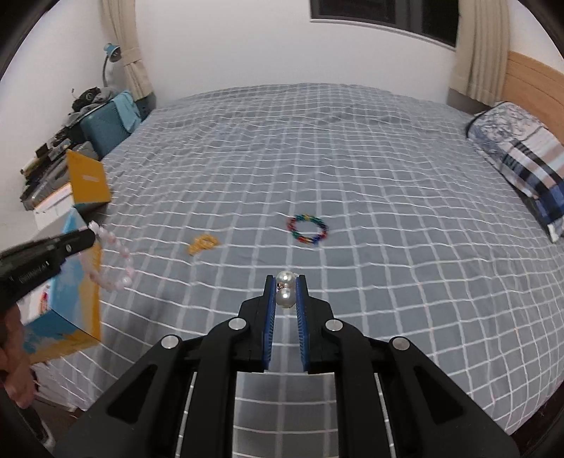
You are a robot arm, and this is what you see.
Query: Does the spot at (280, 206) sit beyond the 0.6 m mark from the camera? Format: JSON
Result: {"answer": false}
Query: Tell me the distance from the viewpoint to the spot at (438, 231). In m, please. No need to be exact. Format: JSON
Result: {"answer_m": 0.33}
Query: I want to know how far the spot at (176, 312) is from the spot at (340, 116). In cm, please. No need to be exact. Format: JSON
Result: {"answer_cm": 82}
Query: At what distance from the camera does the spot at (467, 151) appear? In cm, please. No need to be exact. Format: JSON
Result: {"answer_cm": 60}
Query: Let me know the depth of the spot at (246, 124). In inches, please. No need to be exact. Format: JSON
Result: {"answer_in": 29}
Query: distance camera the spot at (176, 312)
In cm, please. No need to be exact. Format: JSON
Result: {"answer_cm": 26}
